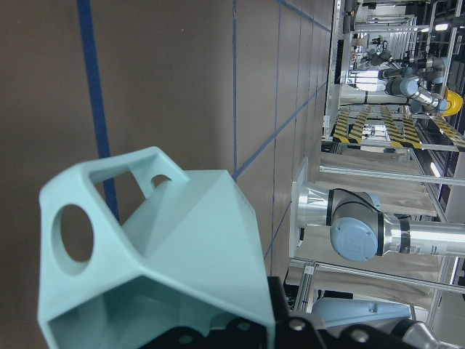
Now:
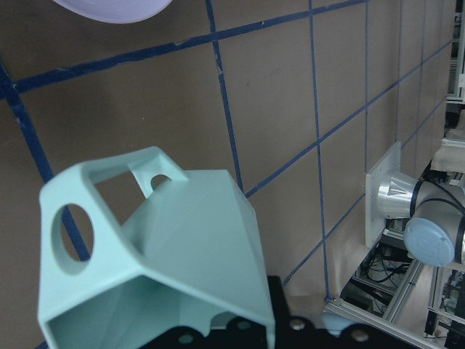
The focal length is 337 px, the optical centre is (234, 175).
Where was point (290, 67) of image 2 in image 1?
[268, 46]
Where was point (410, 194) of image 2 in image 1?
[326, 201]
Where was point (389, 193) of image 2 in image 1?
[307, 202]
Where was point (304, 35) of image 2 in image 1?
[276, 20]
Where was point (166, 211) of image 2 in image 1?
moved
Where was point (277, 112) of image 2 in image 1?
[259, 88]
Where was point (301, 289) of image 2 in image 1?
hidden
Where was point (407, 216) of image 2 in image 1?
[324, 223]
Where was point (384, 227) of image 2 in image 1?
[299, 239]
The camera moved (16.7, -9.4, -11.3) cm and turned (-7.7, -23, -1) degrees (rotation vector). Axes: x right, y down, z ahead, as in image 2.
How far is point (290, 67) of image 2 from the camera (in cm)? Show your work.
Match in image 1: (268, 46)
Lens distortion: small
Without the rotation = (268, 46) rotated by (7.7, 23, 1) degrees = (431, -31)
Disparity in x = 431 - 290 = 141 px
Pixels from centre = 431 - 234 = 197 px
Depth = (focal length × move right - pixels from centre × move ahead) / disparity = (337 × 16.7 - 197 × (-11.3)) / 141 = (5627.9 - (-2226.1)) / 141 = 7854 / 141 = 55.7 cm
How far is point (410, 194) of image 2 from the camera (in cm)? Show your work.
Match in image 1: (326, 201)
Lens distortion: small
Without the rotation = (326, 201) rotated by (7.7, 23, 1) degrees = (499, 159)
Disparity in x = 499 - 410 = 89 px
Pixels from centre = 499 - 234 = 265 px
Depth = (focal length × move right - pixels from centre × move ahead) / disparity = (337 × 16.7 - 265 × (-11.3)) / 89 = (5627.9 - (-2994.5)) / 89 = 8622.4 / 89 = 96.9 cm
